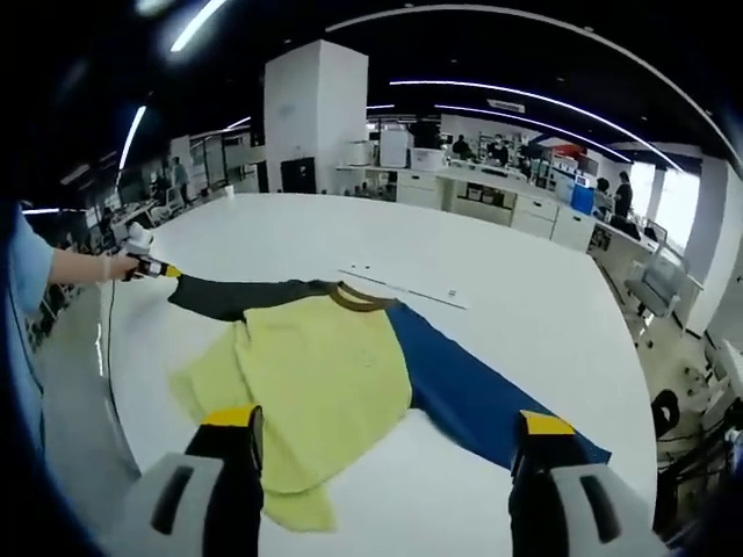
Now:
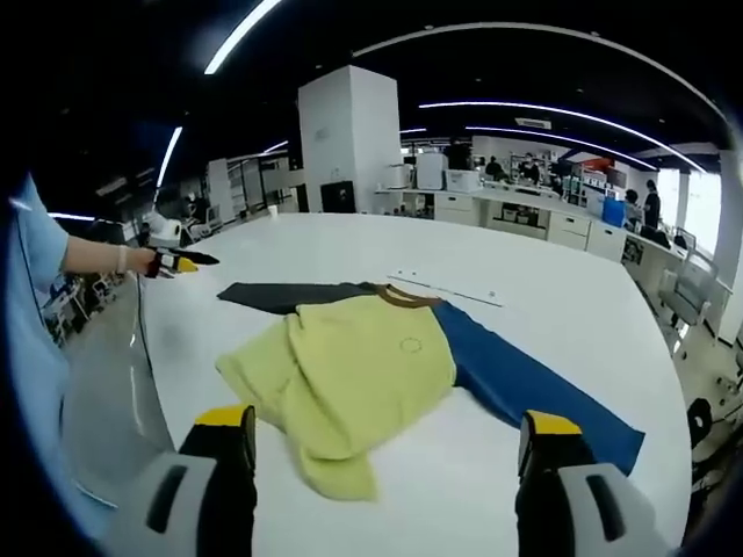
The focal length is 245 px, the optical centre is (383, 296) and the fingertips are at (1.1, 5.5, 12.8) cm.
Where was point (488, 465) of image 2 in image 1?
[447, 493]
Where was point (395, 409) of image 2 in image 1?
[347, 434]
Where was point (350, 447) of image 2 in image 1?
[303, 479]
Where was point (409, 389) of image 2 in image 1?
[362, 410]
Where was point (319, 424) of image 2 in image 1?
[270, 452]
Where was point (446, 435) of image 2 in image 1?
[402, 463]
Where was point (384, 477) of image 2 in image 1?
[341, 508]
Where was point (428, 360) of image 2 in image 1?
[383, 376]
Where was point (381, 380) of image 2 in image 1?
[331, 401]
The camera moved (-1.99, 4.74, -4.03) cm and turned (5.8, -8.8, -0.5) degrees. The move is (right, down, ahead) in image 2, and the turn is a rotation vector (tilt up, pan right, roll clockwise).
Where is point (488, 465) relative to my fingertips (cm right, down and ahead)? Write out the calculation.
Same point in image 1: (447, 493)
Lens distortion: too large to triangulate
Depth ≈ 19.6 cm
Right of the camera ≈ 11.0 cm
Down from the camera ≈ 17.8 cm
From the fingertips = (right, down, depth) - fingertips = (11.0, 17.8, 19.6) - (1.1, 5.5, 12.8) = (9.9, 12.3, 6.8) cm
Would closing now pinch that exact spot? no
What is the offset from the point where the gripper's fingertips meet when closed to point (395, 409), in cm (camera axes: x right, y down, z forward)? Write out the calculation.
Same point in image 1: (347, 434)
Lens distortion: too large to triangulate
Depth ≈ 27.0 cm
Right of the camera ≈ 1.4 cm
Down from the camera ≈ 13.3 cm
From the fingertips = (right, down, depth) - fingertips = (1.4, 13.3, 27.0) - (1.1, 5.5, 12.8) = (0.3, 7.8, 14.2) cm
Would closing now pinch that exact spot? no
